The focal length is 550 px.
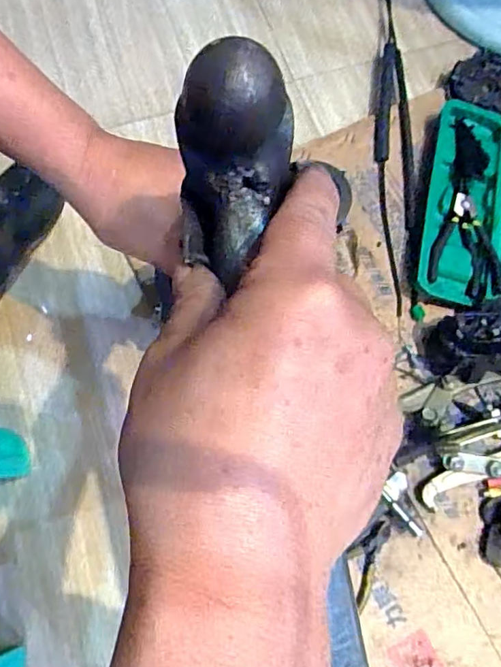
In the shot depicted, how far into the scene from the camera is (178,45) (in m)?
0.834

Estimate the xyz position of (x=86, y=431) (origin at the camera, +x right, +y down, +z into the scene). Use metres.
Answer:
(-0.197, 0.117, 0.651)

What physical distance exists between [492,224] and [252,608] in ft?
2.326

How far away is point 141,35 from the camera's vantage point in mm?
844

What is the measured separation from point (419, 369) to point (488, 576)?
0.238 metres

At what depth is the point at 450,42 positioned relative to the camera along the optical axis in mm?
878

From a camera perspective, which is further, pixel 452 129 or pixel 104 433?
pixel 452 129

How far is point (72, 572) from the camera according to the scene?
611 millimetres

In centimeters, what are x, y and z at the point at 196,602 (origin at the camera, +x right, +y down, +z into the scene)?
(-1.2, 6.1, 12.7)

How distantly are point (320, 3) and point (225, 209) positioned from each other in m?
0.861

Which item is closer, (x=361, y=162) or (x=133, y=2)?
(x=361, y=162)

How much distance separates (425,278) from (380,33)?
46.7 centimetres

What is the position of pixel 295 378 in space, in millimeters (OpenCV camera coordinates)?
(11, 11, 138)

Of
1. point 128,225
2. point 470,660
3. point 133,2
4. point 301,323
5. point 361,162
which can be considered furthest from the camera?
point 133,2

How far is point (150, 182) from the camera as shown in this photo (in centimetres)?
31.9

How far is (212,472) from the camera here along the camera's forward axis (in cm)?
13.5

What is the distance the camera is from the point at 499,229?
0.739 metres

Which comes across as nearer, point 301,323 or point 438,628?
point 301,323

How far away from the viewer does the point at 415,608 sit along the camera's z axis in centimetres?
61.3

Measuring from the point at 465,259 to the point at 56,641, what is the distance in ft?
2.171

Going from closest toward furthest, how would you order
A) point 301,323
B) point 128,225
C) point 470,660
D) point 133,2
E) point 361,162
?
point 301,323, point 128,225, point 470,660, point 361,162, point 133,2

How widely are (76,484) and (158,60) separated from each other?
642mm

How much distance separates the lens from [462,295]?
70.6 cm
